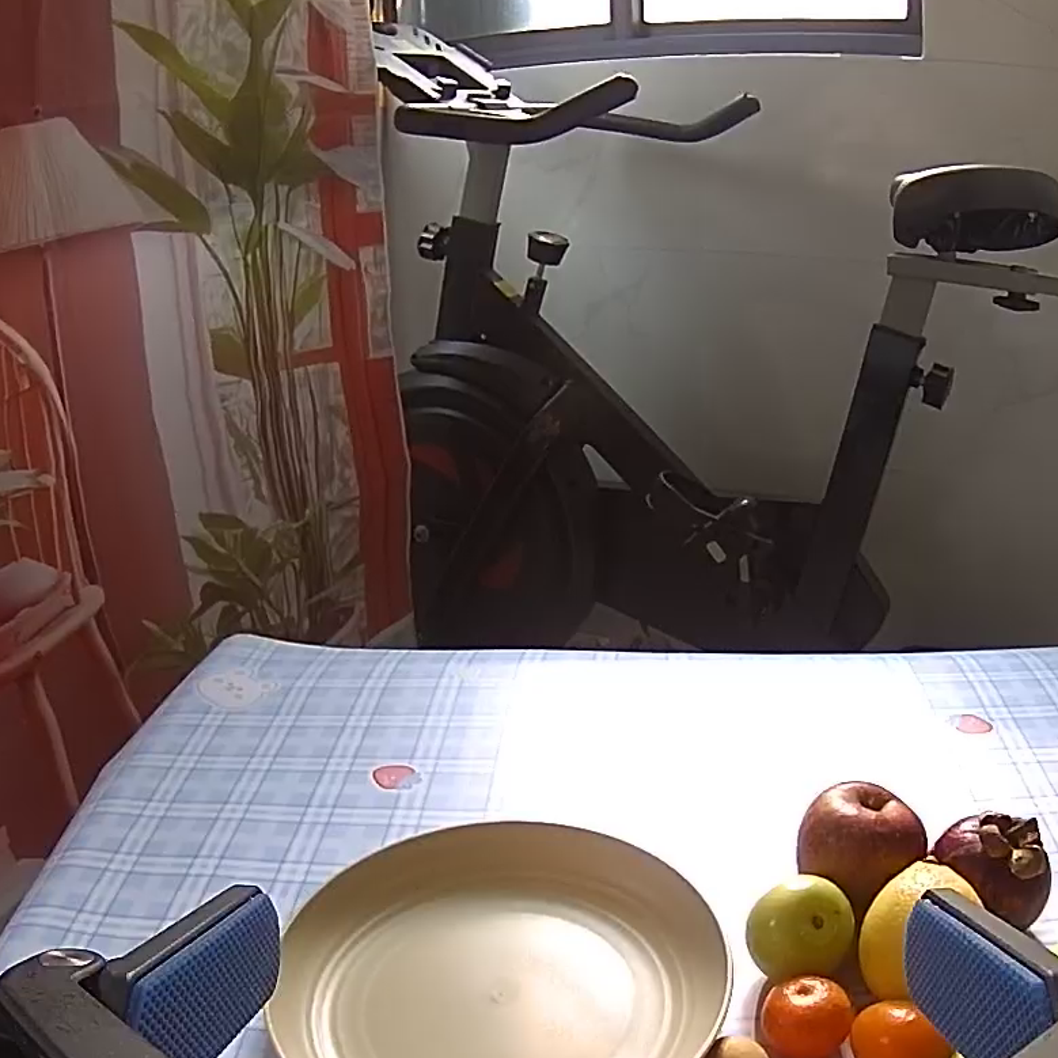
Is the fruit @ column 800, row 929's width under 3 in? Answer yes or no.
Yes
